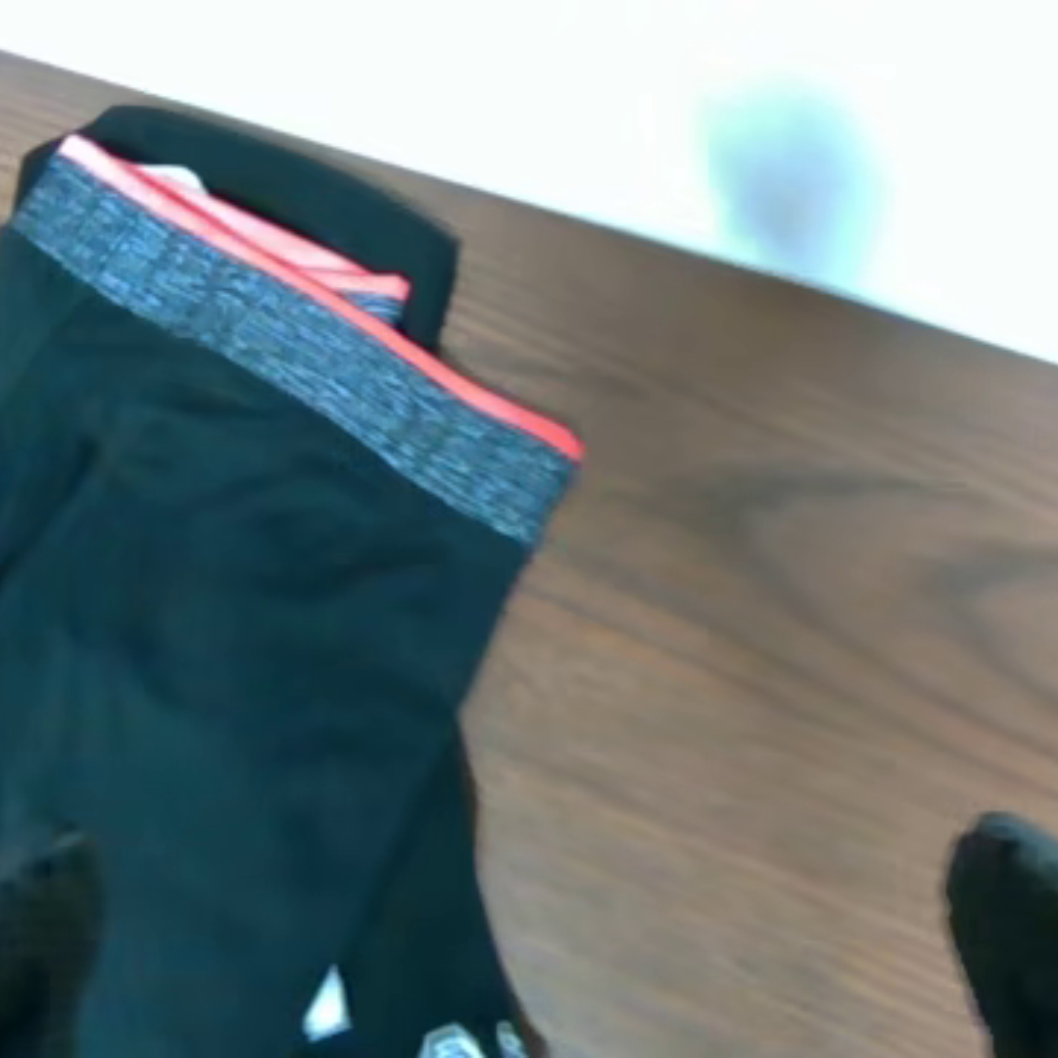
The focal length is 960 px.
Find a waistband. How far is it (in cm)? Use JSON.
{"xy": [145, 248], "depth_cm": 34.4}
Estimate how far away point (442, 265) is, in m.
0.370
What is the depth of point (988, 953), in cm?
8.8
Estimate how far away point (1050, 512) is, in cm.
34.7
